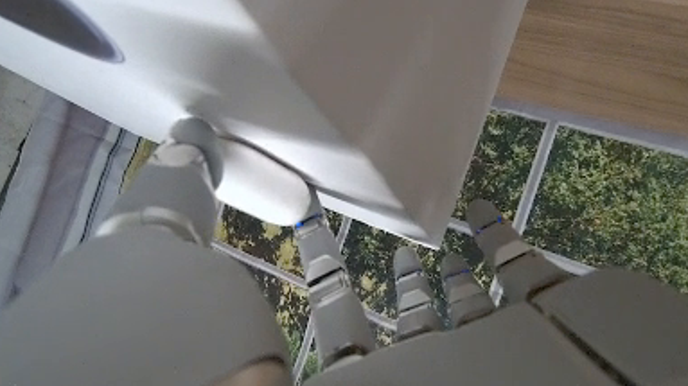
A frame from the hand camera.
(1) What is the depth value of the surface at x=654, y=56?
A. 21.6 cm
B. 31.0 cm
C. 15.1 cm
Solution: B.
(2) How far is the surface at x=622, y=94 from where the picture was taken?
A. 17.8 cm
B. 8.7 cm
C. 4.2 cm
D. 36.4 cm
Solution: D.
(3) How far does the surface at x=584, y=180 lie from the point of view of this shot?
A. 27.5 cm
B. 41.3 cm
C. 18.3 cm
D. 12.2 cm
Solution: B.
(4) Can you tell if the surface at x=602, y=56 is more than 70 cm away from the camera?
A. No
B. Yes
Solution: A.
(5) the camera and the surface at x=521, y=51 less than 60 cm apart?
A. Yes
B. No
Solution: A.
